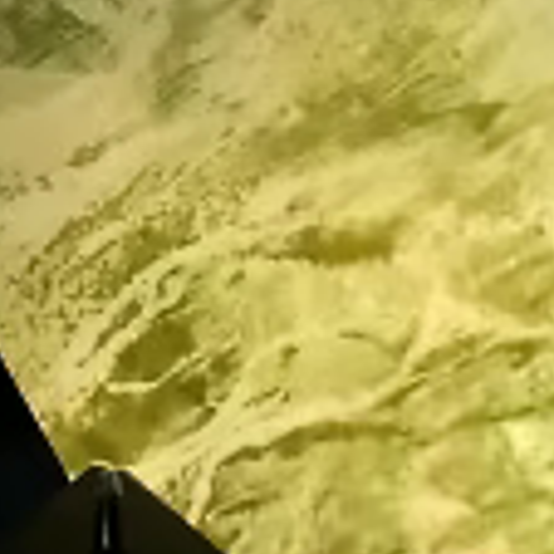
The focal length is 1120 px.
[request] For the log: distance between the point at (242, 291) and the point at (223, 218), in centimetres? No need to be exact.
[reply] 4
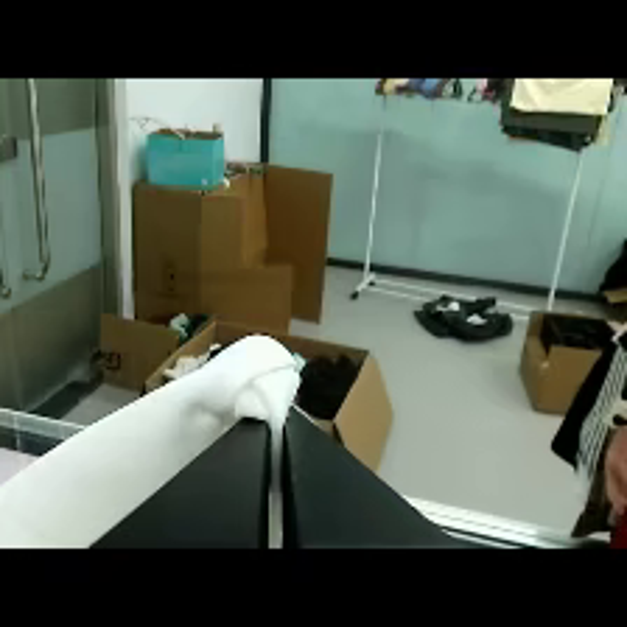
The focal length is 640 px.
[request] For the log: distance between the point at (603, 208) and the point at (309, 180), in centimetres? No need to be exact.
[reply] 147
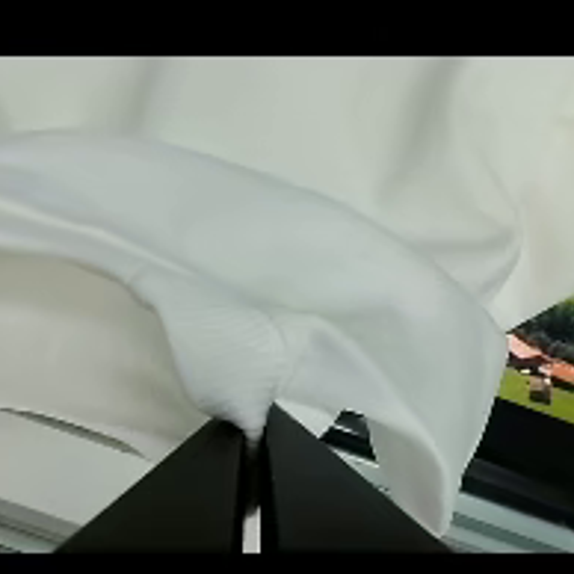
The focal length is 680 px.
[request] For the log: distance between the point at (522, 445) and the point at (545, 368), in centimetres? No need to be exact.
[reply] 6
